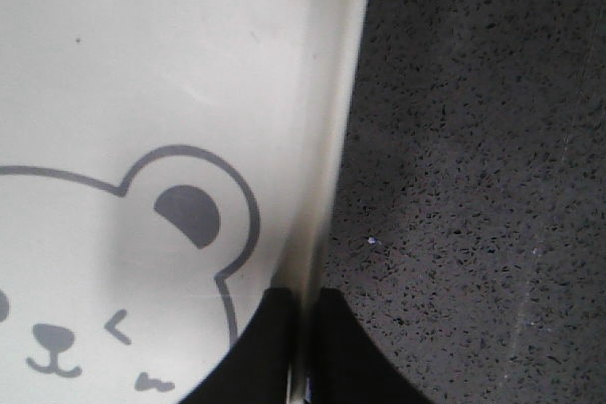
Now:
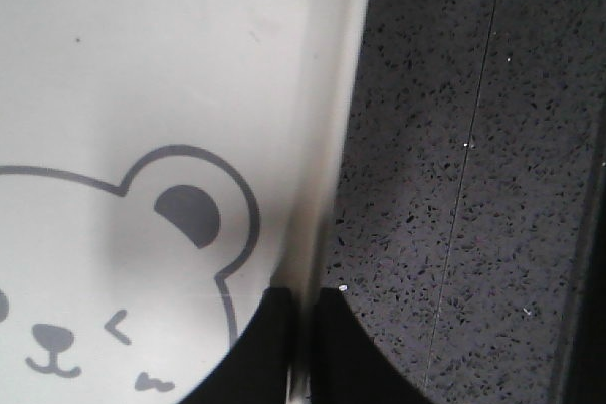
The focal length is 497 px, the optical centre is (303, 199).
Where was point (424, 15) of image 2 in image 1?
out of view
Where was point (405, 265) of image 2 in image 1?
[560, 0]
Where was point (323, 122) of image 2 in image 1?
moved
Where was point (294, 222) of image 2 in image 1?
moved
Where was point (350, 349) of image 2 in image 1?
on the gripper
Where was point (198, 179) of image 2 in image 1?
moved
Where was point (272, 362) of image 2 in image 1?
on the gripper
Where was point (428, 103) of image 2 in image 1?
out of view
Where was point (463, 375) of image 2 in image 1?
out of view
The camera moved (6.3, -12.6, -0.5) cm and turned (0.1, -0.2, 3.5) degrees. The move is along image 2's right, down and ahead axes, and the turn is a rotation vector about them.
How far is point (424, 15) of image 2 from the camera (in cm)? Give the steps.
Same point in image 1: out of view, so can't triangulate
Depth ≈ 22.8 cm
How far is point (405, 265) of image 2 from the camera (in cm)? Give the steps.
Same point in image 1: (560, 0)
Lens distortion: small
With the camera's turn undone = (560, 0) rotated by (-0.1, 0.2, -3.5) degrees = (549, -15)
Disparity in y = -15 - 265 = -280 px
Pixels from centre = -15 - 199 = -214 px
Depth = (focal length × move down - pixels from centre × move ahead) / disparity = (497 × (-12.6) - (-214) × (-0.5)) / (-280) = (-6262.2 - 107) / (-280) = -6369.2 / (-280) = 22.7 cm
